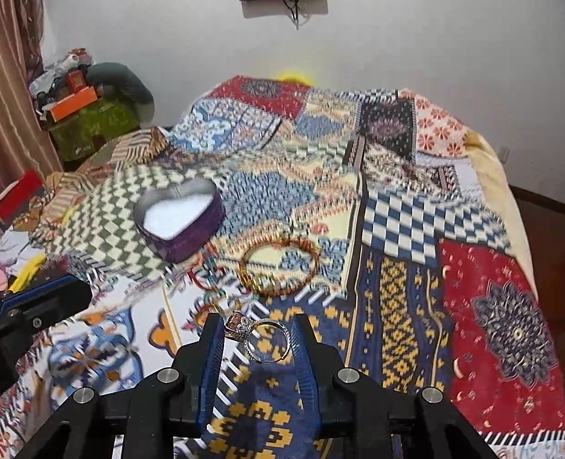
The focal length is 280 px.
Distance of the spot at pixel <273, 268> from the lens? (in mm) It's roughly 216 millimeters from the lens.
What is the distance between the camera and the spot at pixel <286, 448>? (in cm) Around 10.1 centimeters.
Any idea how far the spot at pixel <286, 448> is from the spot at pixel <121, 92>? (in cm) Somewhere around 183.2 centimeters.
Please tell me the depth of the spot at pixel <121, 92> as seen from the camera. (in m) Roughly 1.350 meters from the viewpoint.
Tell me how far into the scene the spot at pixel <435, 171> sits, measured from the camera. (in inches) The camera is 19.8 inches from the spot at pixel <435, 171>.
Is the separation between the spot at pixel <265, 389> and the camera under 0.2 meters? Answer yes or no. Yes.
